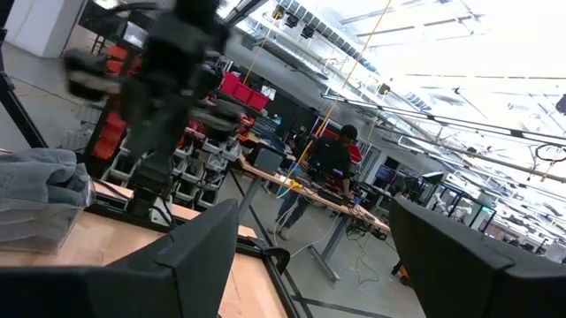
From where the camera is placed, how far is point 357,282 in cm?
314.3

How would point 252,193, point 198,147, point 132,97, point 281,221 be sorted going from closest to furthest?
point 132,97 → point 198,147 → point 252,193 → point 281,221

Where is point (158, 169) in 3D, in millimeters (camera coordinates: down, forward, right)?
(23, 655, -291)

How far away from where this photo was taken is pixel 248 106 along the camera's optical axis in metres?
2.273

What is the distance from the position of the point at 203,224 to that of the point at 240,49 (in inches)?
200.94

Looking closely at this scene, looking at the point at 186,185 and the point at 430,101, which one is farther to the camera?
the point at 430,101

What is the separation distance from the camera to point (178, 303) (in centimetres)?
6.2

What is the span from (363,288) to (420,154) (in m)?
3.003

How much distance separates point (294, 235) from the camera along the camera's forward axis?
3.484 meters

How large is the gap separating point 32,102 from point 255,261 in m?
3.589

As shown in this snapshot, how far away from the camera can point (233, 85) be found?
219.9 centimetres

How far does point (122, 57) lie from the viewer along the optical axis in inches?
91.18

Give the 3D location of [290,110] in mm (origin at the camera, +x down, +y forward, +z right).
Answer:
(-812, 4839, 87)

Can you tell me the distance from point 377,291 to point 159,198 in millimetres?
3074

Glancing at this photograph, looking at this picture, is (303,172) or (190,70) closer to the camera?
(190,70)

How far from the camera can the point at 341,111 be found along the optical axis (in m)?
5.151

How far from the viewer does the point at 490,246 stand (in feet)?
0.219
